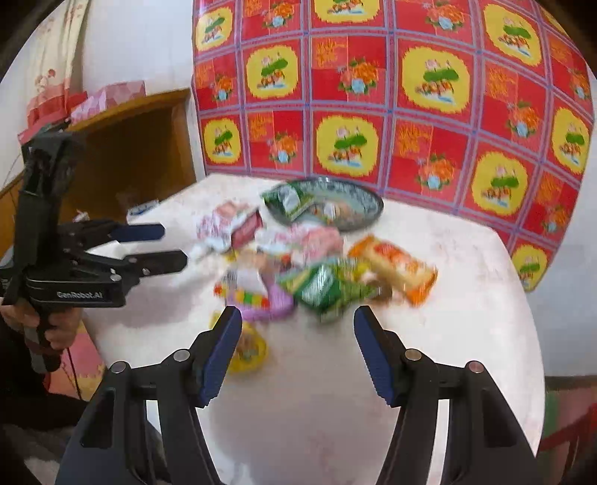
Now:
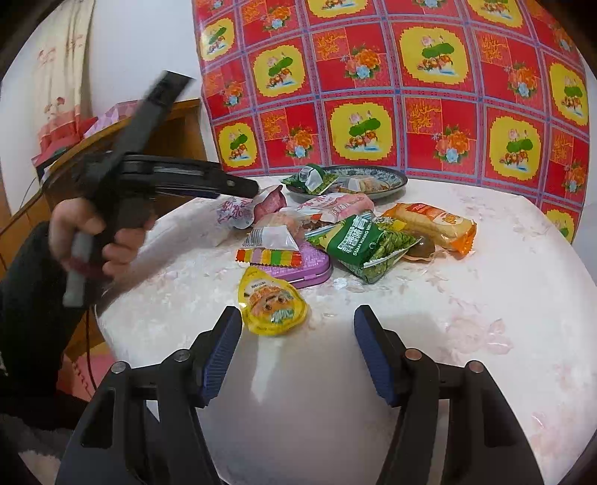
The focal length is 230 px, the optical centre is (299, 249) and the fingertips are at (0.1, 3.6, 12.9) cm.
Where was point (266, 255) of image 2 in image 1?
[240, 295]
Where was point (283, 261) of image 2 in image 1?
[253, 303]
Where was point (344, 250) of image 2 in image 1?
[307, 300]
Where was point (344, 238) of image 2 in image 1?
[308, 288]
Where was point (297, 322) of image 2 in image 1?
[261, 361]
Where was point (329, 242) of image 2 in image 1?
[295, 289]
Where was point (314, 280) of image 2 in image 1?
[279, 318]
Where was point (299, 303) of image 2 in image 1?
[262, 345]
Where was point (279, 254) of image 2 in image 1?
[250, 296]
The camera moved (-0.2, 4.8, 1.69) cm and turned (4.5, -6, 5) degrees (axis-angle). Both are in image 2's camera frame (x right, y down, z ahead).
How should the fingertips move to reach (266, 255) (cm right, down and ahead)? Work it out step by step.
Match in image 1: (240, 295)
Lens distortion: small
With the camera's turn undone = (240, 295) rotated by (-4.5, 6, -5) degrees = (269, 317)
Disparity in y = 317 - 255 = 62 px
Pixels from centre = 317 - 249 = 68 px
Depth = (focal length × move down - pixels from centre × move ahead) / disparity = (230 × 4.8 - 68 × 1.69) / 62 = (1104 - 114.92) / 62 = 989.08 / 62 = 16.0 cm
Right of the camera = (x - centre x) × depth / focal length = (266 - 299) × 16.0 / 230 = -2.3 cm
Down from the camera = (y - centre y) × depth / focal length = (255 - 249) × 16.0 / 230 = 0.4 cm
Offset = (right, down, depth) - fingertips = (-2.3, 0.4, 16.0) - (0.1, 3.6, 12.9) = (-2.4, -3.2, 3.1) cm
Is that point where the fingertips would close? no
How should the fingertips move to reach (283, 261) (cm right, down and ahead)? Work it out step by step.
Match in image 1: (253, 303)
Lens distortion: small
With the camera's turn undone = (253, 303) rotated by (-4.5, 6, -5) degrees = (283, 324)
Disparity in y = 324 - 261 = 63 px
Pixels from centre = 324 - 249 = 75 px
Depth = (focal length × move down - pixels from centre × move ahead) / disparity = (230 × 4.8 - 75 × 1.69) / 63 = (1104 - 126.75) / 63 = 977.25 / 63 = 15.5 cm
Right of the camera = (x - centre x) × depth / focal length = (283 - 299) × 15.5 / 230 = -1.1 cm
Down from the camera = (y - centre y) × depth / focal length = (261 - 249) × 15.5 / 230 = 0.8 cm
Offset = (right, down, depth) - fingertips = (-1.1, 0.8, 15.5) - (0.1, 3.6, 12.9) = (-1.2, -2.8, 2.6) cm
Is that point where the fingertips would close? no
